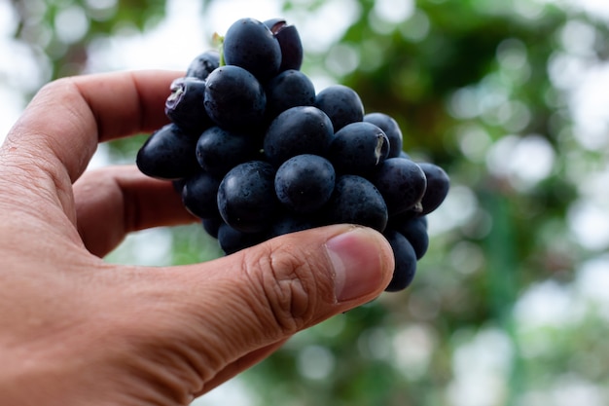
Operator: Edge to edge, how wide is the dark blue grape at (248, 197), in millimetres?
Robot: 15 mm.
Operator: How much distance separates the camera from the dark blue grape at (248, 197), in millimetres?
Robot: 212 mm.
